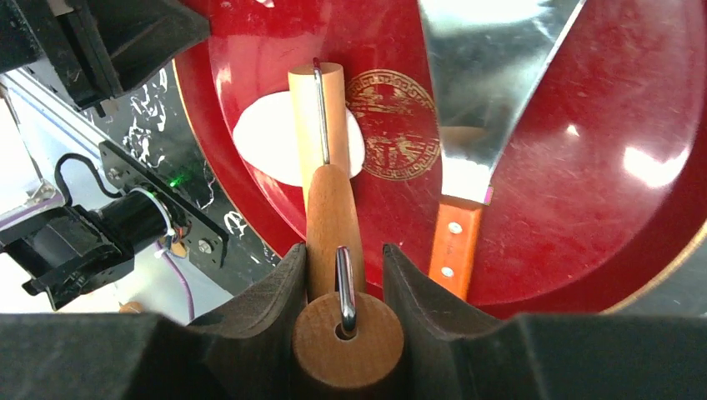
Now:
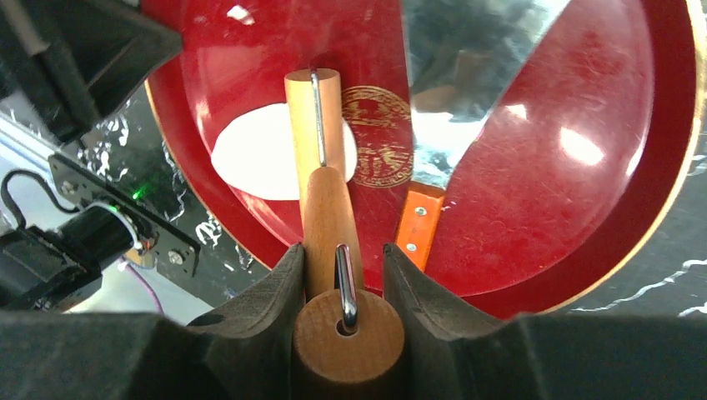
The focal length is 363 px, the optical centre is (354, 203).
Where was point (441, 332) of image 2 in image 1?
on the gripper
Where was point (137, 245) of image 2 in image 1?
[170, 232]
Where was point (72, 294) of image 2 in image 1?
[104, 272]
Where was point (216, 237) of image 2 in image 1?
[242, 226]
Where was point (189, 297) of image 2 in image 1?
[217, 289]
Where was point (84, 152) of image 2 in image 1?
[128, 138]
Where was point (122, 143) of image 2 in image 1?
[161, 129]
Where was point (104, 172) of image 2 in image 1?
[145, 158]
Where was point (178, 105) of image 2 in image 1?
[205, 90]
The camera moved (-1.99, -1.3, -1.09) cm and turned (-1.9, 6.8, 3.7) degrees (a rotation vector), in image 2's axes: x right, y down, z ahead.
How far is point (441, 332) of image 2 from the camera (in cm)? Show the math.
Same point in image 1: it moves with the camera, so can't triangulate
Estimated depth ≈ 6.3 cm
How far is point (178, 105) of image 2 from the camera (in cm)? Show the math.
Same point in image 1: (205, 90)
Lens distortion: small
Without the rotation = (205, 90) rotated by (1.9, -6.8, -3.7) degrees = (142, 81)
Disparity in x = 142 − 178 = -36 px
Pixels from centre = 142 − 354 = -212 px
Depth = (focal length × move right − pixels from centre × move ahead) / disparity = (363 × (-1.99) − (-212) × (-1.09)) / (-36) = (-722.37 − 231.08) / (-36) = -953.45 / (-36) = 26.5 cm
